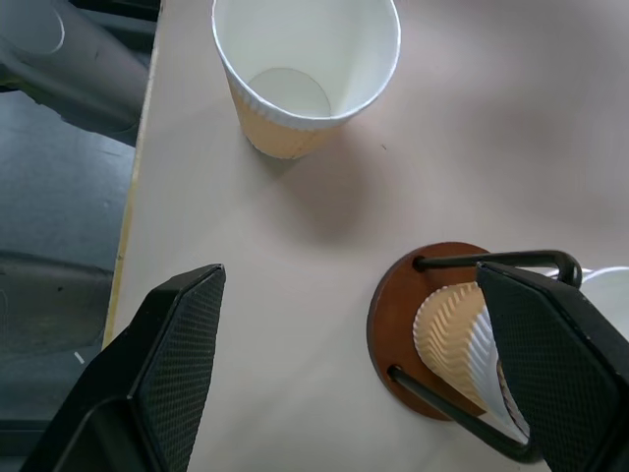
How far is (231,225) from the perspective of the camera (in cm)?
22.1

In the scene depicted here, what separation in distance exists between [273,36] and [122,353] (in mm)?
186

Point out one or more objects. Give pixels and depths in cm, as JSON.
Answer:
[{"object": "loose cup", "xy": [304, 68], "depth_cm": 23.2}]

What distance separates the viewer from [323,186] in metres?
0.234

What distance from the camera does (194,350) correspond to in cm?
7.8

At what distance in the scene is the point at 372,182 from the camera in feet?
0.792

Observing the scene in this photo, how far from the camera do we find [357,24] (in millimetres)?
176

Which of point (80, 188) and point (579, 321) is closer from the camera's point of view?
point (579, 321)

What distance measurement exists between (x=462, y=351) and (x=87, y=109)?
37.9cm

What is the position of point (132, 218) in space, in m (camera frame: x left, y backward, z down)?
(0.097, -0.209, -0.009)

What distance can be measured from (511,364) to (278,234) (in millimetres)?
158

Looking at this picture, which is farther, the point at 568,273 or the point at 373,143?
the point at 373,143

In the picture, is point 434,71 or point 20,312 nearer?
point 434,71

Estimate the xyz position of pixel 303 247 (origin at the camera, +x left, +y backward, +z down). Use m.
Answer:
(0.004, -0.230, 0.007)

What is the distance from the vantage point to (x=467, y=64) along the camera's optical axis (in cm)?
25.8

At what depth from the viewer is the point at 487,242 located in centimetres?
25.5

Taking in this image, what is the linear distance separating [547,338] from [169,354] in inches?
2.74

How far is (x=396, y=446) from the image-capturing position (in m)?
0.236
